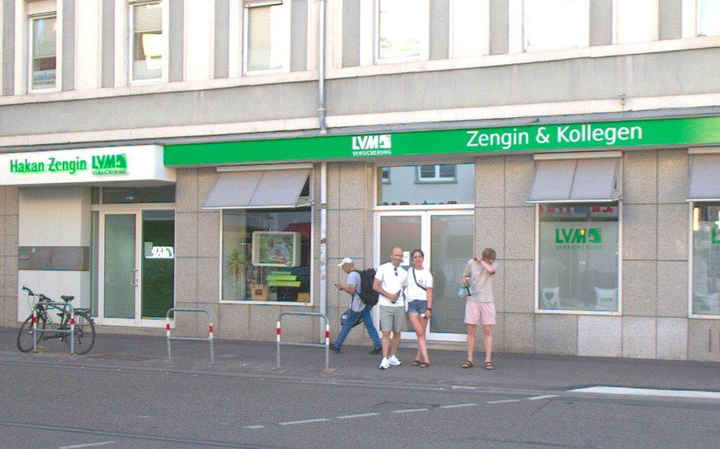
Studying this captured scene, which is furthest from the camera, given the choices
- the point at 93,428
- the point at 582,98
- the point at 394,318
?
the point at 582,98

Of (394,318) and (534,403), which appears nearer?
(534,403)

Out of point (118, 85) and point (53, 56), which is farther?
point (53, 56)

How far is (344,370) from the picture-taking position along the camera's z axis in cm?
1467

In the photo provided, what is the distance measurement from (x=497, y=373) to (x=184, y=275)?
762 cm

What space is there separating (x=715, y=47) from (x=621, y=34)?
59.7 inches

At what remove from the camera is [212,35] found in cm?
1920

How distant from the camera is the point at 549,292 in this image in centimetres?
1581

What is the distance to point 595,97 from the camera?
15.5m

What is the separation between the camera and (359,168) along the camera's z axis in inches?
689

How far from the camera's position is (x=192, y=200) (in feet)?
62.9

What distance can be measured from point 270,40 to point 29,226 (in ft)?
22.9

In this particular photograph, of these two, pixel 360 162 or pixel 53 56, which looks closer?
pixel 360 162

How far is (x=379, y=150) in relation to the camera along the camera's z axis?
16819mm

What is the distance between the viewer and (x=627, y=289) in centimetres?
1515

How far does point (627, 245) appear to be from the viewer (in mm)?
15161

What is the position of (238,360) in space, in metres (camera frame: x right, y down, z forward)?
(-2.08, 2.23, 16.17)

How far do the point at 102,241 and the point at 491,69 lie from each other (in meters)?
9.43

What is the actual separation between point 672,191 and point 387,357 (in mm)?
5217

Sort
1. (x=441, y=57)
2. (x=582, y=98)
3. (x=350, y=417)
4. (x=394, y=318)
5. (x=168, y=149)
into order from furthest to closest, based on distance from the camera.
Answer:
(x=168, y=149), (x=441, y=57), (x=582, y=98), (x=394, y=318), (x=350, y=417)

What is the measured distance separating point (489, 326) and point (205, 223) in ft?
23.7

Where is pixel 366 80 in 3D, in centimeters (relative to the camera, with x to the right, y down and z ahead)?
(12, -254, 1749)

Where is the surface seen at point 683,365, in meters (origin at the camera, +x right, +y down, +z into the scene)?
(5.12, 2.12, 14.57)
